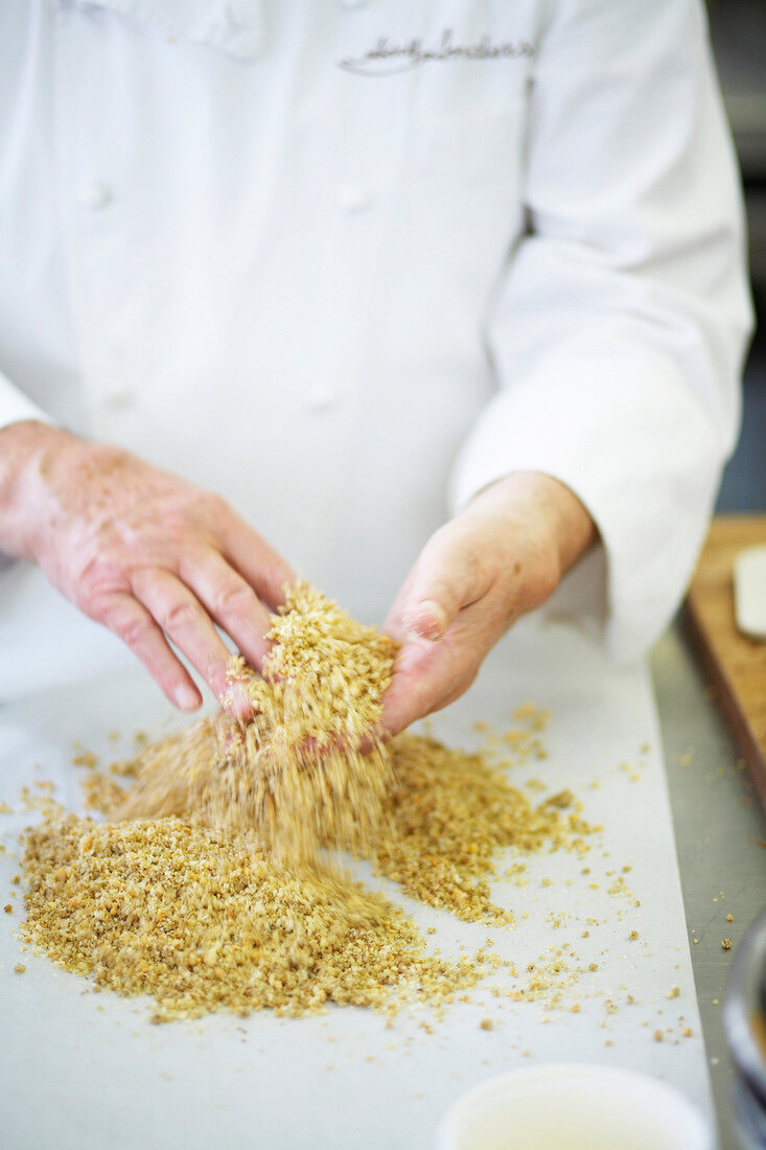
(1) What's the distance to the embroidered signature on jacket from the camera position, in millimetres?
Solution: 989 mm
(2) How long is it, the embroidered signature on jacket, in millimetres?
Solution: 125 mm
